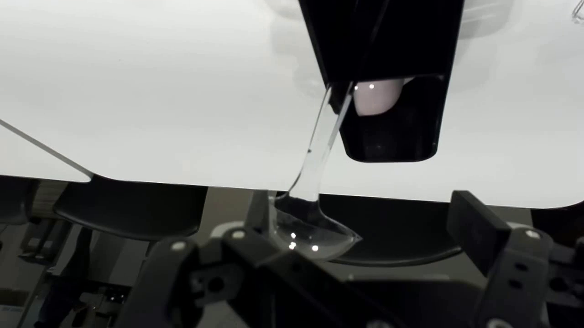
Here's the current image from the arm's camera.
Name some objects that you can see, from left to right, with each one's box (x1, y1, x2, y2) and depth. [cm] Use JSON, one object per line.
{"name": "black chair", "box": [0, 176, 39, 225], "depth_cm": 96.4}
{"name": "black chair", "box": [53, 175, 208, 241], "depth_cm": 93.2}
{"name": "black chair", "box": [245, 191, 461, 267], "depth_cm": 75.3}

